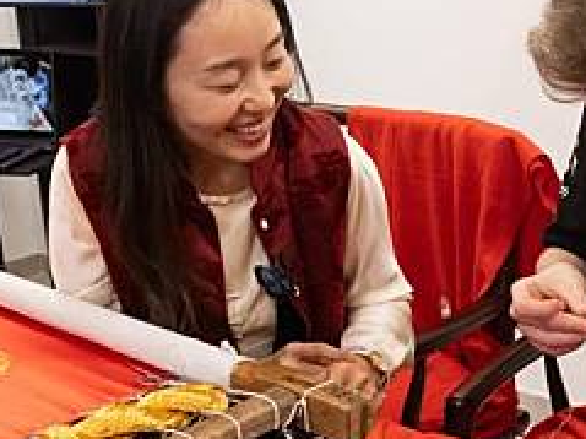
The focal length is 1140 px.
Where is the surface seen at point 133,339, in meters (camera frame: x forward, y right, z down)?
(1.25, -0.17, 0.13)

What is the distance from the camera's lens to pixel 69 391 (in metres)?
1.22

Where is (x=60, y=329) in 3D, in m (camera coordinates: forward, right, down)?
(1.36, -0.28, 0.13)

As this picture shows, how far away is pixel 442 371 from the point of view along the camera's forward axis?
167cm

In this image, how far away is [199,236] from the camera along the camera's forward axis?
4.90 ft

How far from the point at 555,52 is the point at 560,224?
0.43 meters

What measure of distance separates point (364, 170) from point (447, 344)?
27 centimetres

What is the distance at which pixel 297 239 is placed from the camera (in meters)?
1.52

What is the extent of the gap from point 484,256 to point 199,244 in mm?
434

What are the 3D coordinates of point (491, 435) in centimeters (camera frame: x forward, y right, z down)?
(163, 29, 31)

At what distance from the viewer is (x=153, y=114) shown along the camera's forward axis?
1.45m

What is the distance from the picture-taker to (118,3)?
4.70 ft

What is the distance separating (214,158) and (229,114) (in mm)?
125

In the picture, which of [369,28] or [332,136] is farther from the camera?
[369,28]

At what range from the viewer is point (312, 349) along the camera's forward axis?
1.19 meters

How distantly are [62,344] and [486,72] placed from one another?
1548 mm

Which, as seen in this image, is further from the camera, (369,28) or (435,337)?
(369,28)

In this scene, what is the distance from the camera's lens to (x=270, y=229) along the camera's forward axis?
1.51 m

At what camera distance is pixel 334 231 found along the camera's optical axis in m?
1.54

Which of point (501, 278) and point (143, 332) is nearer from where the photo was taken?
point (143, 332)

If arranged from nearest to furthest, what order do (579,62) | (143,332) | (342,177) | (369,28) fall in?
(579,62)
(143,332)
(342,177)
(369,28)

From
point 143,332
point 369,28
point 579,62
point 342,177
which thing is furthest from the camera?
point 369,28

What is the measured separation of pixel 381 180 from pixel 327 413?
75cm
